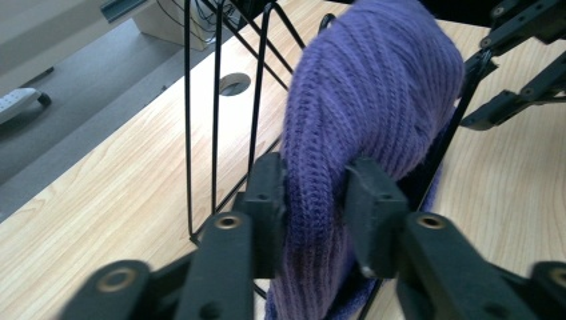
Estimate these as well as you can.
> What's the distance from my viewpoint to pixel [80, 175] in centimetres? No need to be exact.
33 cm
> What is the distance between the camera and pixel [454, 151] in centimetres? No need to be exact.
28 cm
> What distance is pixel [306, 32] from the camera at in centimetres? No need to be exact.
45 cm
> Of the two, pixel [371, 155] and pixel [541, 171], which one is farther back?
pixel [541, 171]
